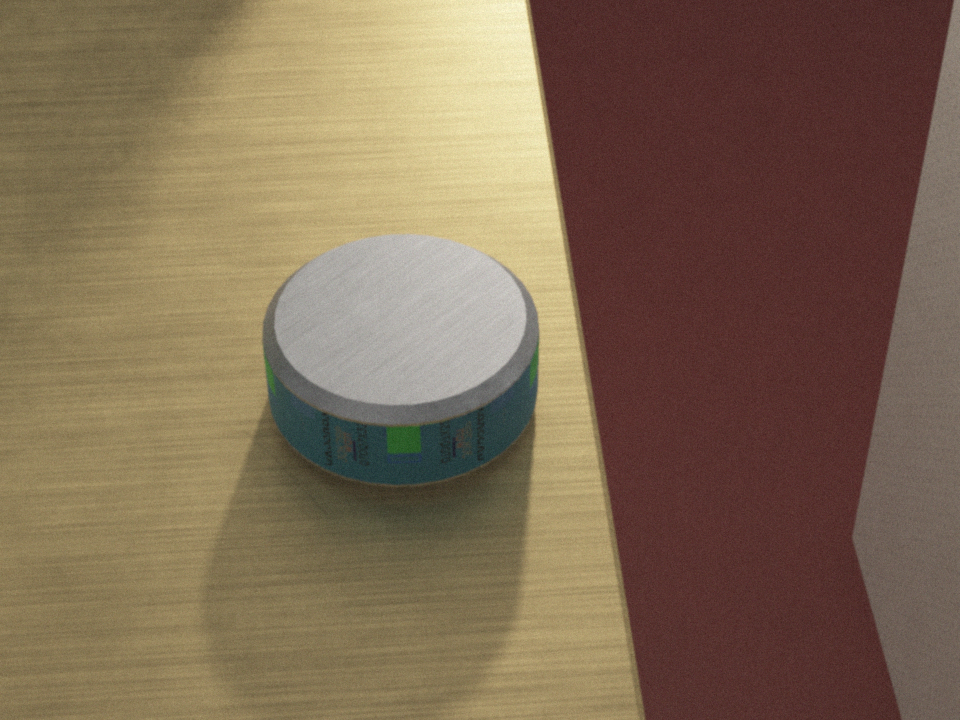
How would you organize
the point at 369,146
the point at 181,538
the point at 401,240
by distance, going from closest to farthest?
the point at 181,538 < the point at 401,240 < the point at 369,146

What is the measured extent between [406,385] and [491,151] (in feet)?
0.532

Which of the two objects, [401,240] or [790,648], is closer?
[401,240]

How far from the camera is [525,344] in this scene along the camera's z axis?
0.608 m

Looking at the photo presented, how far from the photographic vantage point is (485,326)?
61.1cm

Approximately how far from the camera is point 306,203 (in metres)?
0.709

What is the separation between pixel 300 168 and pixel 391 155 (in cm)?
3.3

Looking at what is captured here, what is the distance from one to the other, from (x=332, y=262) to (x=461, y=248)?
0.041m

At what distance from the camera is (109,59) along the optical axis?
2.532ft

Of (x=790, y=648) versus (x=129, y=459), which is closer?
(x=129, y=459)

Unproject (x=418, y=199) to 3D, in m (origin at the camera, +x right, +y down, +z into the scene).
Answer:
(-0.022, -0.057, 0.710)

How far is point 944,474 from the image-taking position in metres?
1.395

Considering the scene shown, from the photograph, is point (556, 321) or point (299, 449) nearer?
point (299, 449)

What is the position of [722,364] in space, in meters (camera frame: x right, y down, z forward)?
(0.221, 0.004, 1.833)

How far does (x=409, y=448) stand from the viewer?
0.594 m

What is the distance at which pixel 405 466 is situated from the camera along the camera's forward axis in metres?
0.600

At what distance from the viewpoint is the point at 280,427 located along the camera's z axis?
619 mm

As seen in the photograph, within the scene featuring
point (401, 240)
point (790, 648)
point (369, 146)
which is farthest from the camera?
point (790, 648)

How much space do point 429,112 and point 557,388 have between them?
0.152 m

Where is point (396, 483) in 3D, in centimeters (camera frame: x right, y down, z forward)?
(-2.5, 3.7, 60.5)

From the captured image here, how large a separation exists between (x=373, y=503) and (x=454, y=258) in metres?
0.084

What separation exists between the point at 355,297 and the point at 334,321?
0.012 meters

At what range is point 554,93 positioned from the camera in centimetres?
213.1
